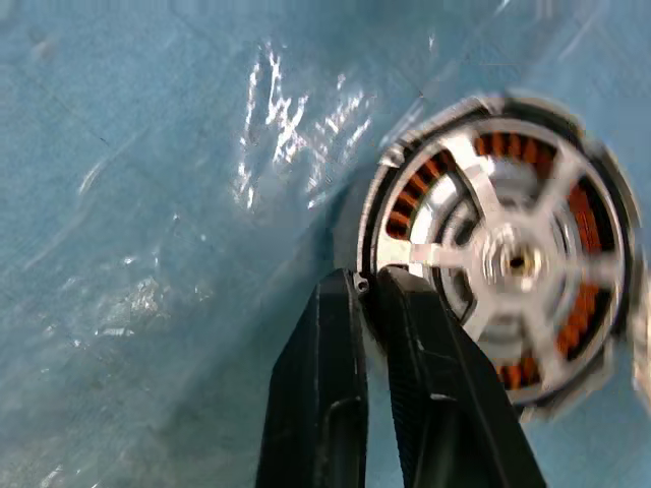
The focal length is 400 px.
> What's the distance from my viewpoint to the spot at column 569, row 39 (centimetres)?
About 16.8 centimetres
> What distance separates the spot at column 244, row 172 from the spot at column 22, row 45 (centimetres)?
About 6.5 centimetres
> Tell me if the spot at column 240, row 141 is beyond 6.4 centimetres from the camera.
Yes
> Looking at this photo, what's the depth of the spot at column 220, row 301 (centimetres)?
About 12.0 centimetres
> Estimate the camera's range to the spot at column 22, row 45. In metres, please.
About 0.104 metres
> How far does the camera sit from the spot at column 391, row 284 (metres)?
About 0.085 metres
